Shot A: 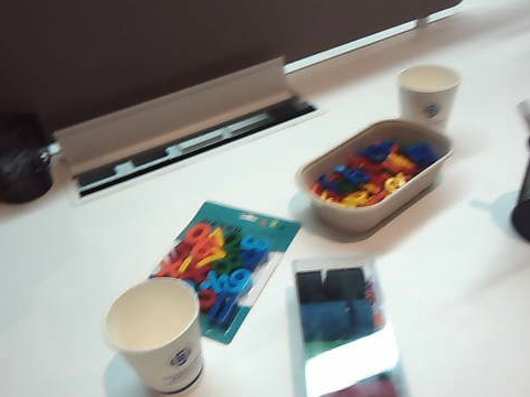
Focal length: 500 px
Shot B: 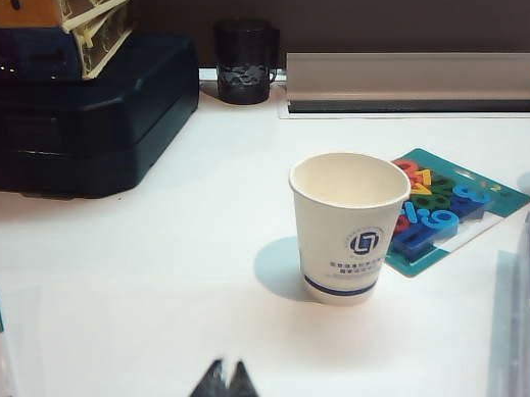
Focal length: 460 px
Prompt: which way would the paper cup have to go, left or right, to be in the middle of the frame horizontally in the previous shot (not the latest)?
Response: right

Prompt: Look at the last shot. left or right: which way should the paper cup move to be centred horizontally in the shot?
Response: left

